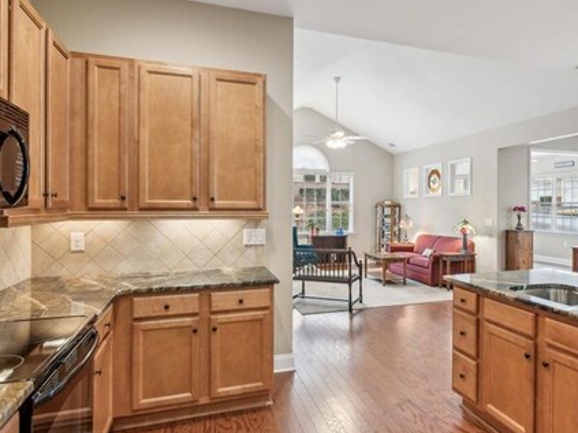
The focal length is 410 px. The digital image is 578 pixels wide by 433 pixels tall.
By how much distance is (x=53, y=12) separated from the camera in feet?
10.3

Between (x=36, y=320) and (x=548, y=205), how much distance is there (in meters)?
10.9

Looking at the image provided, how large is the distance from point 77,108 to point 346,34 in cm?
234

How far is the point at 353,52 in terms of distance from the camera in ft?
20.4

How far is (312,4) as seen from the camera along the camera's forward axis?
320 cm

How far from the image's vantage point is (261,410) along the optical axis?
2978 millimetres

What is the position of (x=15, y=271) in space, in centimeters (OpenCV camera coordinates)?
(-171, 34, 286)

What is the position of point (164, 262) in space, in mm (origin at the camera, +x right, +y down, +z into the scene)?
(-929, 353, 3293)

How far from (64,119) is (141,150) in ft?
1.53

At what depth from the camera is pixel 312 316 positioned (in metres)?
5.50

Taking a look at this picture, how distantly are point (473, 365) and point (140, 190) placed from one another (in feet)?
8.39

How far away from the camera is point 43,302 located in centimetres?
242

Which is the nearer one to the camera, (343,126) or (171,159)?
(171,159)

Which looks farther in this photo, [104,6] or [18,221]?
[104,6]

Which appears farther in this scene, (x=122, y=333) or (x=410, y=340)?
(x=410, y=340)

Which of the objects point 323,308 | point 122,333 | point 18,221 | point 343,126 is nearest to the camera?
point 18,221

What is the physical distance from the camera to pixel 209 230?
11.0ft

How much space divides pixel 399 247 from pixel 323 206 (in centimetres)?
247

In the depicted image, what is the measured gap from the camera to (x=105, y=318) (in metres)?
2.49

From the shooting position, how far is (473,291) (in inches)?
102

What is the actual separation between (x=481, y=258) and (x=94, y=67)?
6724 mm

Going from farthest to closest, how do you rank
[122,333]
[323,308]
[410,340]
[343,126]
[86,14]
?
[343,126] → [323,308] → [410,340] → [86,14] → [122,333]

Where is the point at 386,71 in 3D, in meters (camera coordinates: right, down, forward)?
(1.67, -2.47, 6.72)
